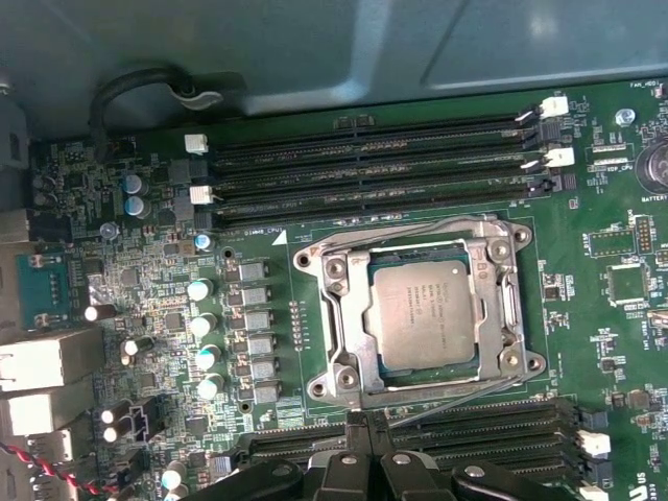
The silver cpu cover at column 344, row 318 and point column 278, row 324 sit about 2.9 cm from each other.
The z-distance from the camera to the silver cpu cover at column 344, row 318 is 17.2 cm.
Point column 109, row 176 has a depth from the camera of 17.7 cm.
The distance between the lens and point column 278, row 324 is 17.7 cm.
Seen from the camera, point column 150, row 290 lies at a depth of 17.7 cm.
From the lens, point column 641, row 39 is about 14.7 cm away.
Measured from the camera, point column 112, row 299 is 17.7 cm away.
Measured from the camera, point column 634, row 206 is 17.9 cm away.
